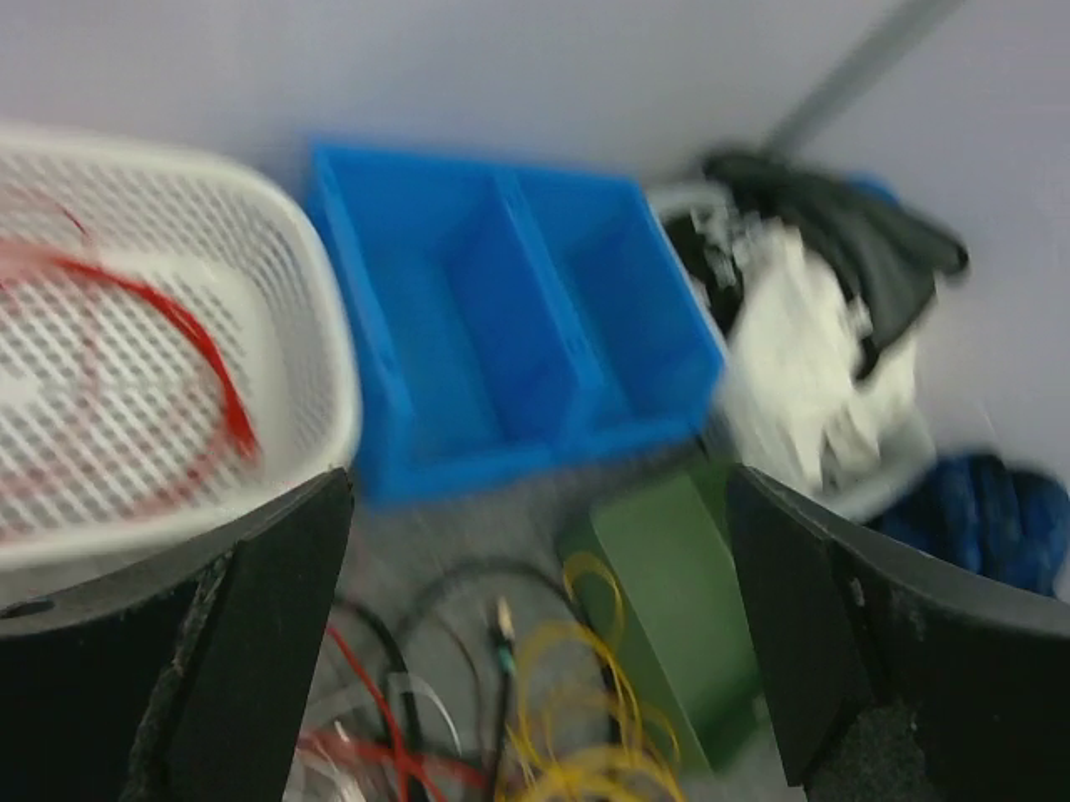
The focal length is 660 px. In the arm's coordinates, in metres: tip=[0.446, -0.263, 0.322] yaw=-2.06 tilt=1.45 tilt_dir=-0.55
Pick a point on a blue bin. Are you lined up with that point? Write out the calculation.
Blue bin: at (532, 338)
Spot straight below the gripper: (283, 679)
Gap right in the picture ≈ 0.115 m
Gap up in the picture ≈ 0.231 m
Picture right, in the arm's axes = (cos(yaw), sin(yaw)) = (cos(-2.06), sin(-2.06)) = (-0.470, -0.883)
Picture up, in the arm's axes = (-sin(yaw), cos(yaw)) = (0.883, -0.470)
Move = gap right × picture right + gap up × picture up = 0.115 × (-0.470, -0.883) + 0.231 × (0.883, -0.470) = (0.150, -0.210) m
New position = tip + move = (0.446, -0.263) + (0.150, -0.210) = (0.596, -0.473) m
Distance to move = √(0.150² + (-0.210)²) = 0.258 m
Lined up (within 0.02 m)? 0.258 ≥ 0.02, so no
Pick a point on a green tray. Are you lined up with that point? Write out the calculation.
Green tray: at (686, 652)
Spot straight below the gripper: (283, 679)
Gap right in the picture ≈ 0.308 m
Gap up in the picture ≈ 0.045 m
Picture right, in the arm's axes = (cos(yaw), sin(yaw)) = (cos(-2.06), sin(-2.06)) = (-0.470, -0.883)
Picture up, in the arm's axes = (-sin(yaw), cos(yaw)) = (0.883, -0.470)
Move = gap right × picture right + gap up × picture up = 0.308 × (-0.470, -0.883) + 0.045 × (0.883, -0.470) = (-0.105, -0.293) m
New position = tip + move = (0.446, -0.263) + (-0.105, -0.293) = (0.341, -0.556) m
Distance to move = √((-0.105)² + (-0.293)²) = 0.311 m
Lined up (within 0.02 m)? 0.311 ≥ 0.02, so no
